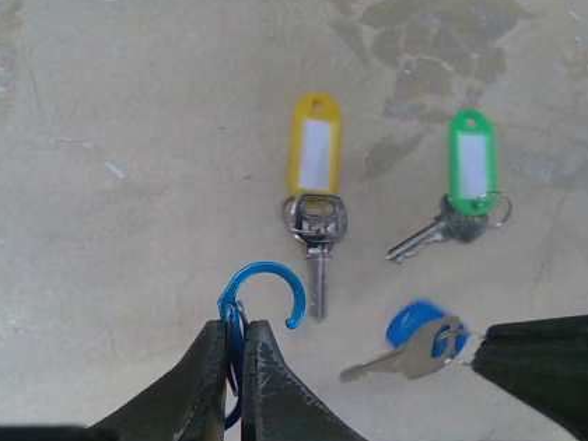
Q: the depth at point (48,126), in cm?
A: About 20.8 cm
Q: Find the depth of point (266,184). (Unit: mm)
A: About 230 mm
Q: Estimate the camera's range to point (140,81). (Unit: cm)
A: About 21.9 cm
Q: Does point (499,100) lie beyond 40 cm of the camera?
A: No
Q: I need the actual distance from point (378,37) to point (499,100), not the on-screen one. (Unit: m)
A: About 0.066 m
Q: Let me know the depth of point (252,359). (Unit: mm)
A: About 109 mm
